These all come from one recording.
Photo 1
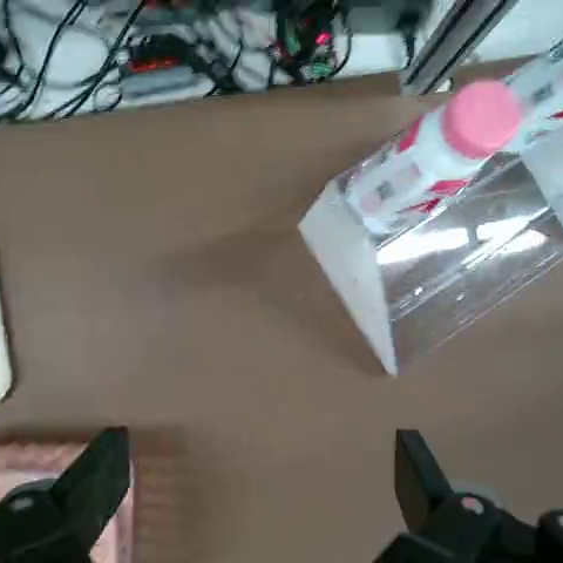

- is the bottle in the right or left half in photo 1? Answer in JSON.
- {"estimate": "right"}
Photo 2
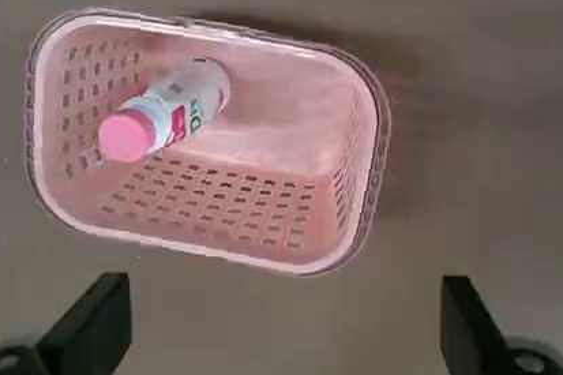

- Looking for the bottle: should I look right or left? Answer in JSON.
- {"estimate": "left"}
